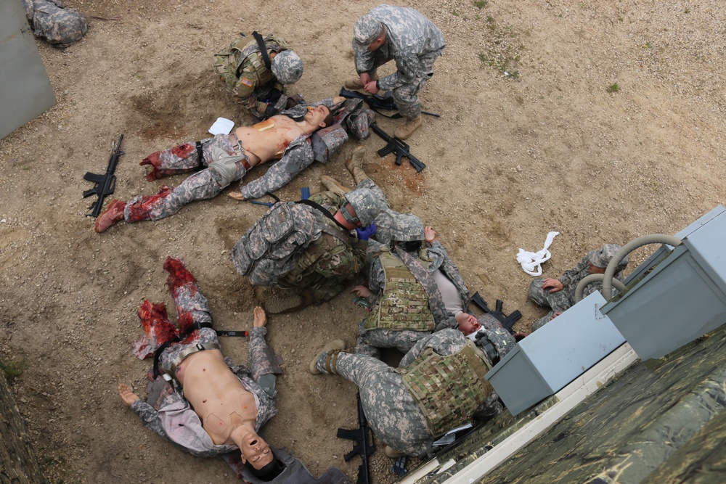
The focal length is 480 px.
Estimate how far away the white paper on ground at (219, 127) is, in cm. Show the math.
Edge pixels: (210, 126), (234, 126)
Physical span ≈ 29.0 cm
Span in the image = 234 - 210 = 24 px
Depth = focal length × physical span / span in the image = 480 × 29.0 / 24 = 580.0 cm
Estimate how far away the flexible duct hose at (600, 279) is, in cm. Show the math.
Edge pixels: (574, 292), (625, 288)
Physical span ≈ 38.8 cm
Span in the image = √((625 - 574)² + (292 - 288)²) = 51 px
Depth = focal length × physical span / span in the image = 480 × 38.8 / 51 = 365.2 cm
